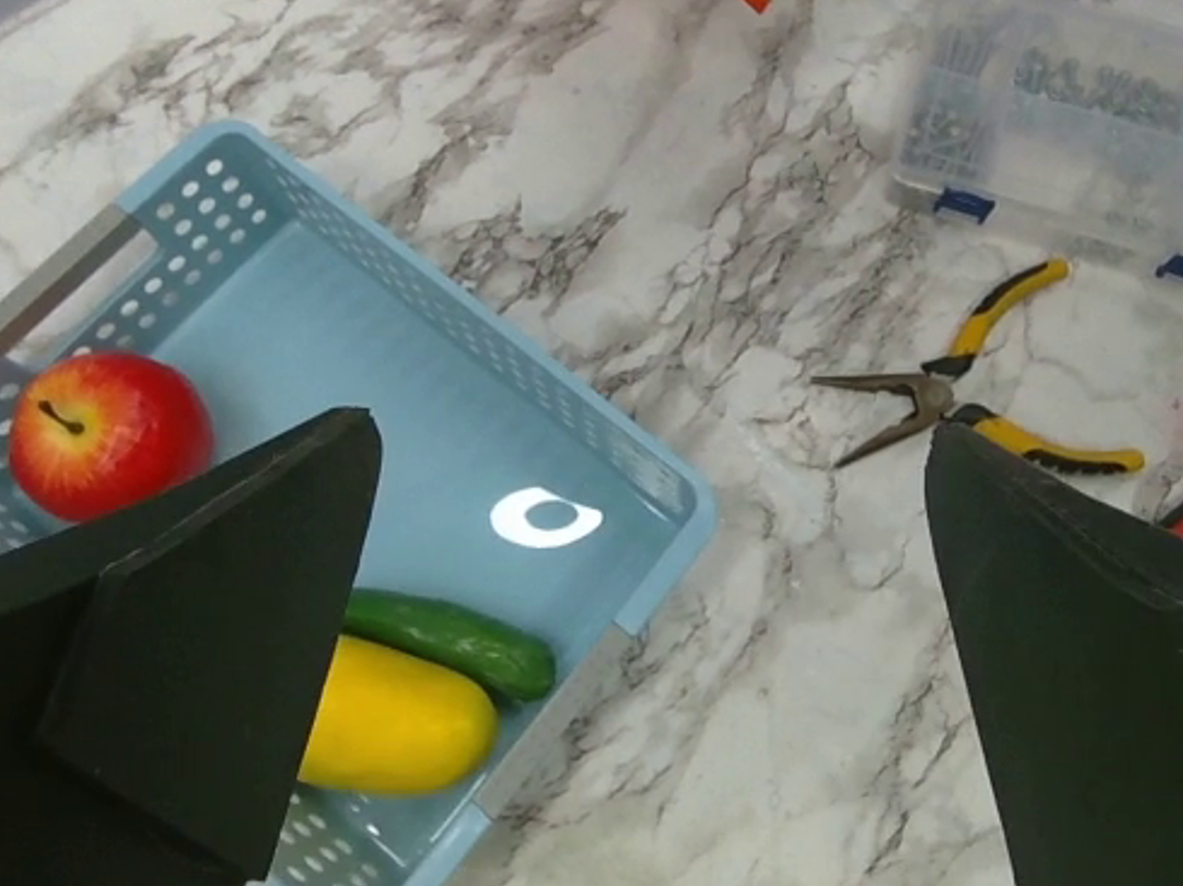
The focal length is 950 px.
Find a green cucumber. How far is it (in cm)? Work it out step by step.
Location: (450, 643)
Edges: (443, 663), (464, 609)
Size in pixels = sqrt((464 - 443)**2 + (663 - 609)**2) = 58 px
Physical size ~ 2.4 cm
Distance = focal length * physical size / size in pixels = 950 * 2.4 / 58 = 39.3 cm
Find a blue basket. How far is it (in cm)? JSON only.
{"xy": [505, 435], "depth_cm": 46.7}
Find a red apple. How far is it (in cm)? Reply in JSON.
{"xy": [109, 435], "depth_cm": 39.9}
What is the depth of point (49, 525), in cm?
43.1
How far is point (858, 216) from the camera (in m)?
0.516
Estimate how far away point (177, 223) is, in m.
0.444
